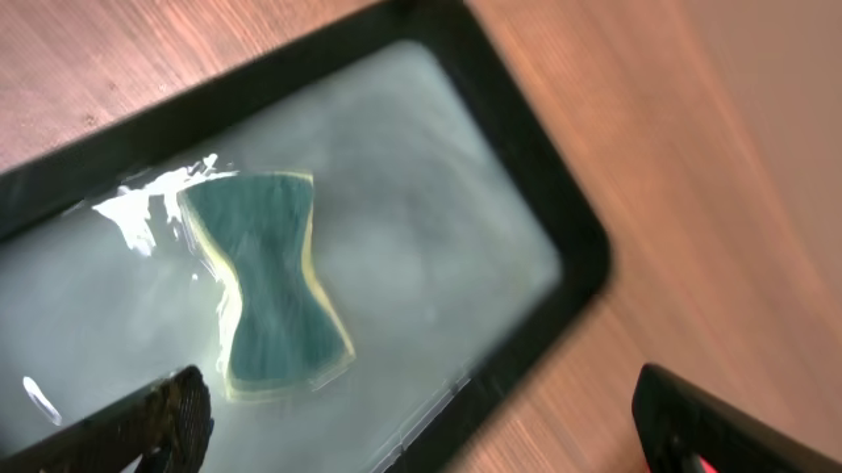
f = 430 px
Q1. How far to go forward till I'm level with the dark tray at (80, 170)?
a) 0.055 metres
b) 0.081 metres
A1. b) 0.081 metres

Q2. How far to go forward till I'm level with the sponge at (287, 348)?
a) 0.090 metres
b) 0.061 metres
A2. b) 0.061 metres

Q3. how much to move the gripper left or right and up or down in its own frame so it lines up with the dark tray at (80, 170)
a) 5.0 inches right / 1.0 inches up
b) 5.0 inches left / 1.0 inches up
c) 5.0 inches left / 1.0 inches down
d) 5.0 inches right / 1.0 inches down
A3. b) 5.0 inches left / 1.0 inches up

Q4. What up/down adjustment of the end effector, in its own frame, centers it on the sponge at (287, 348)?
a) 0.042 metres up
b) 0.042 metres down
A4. b) 0.042 metres down

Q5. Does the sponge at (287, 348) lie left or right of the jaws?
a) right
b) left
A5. b) left

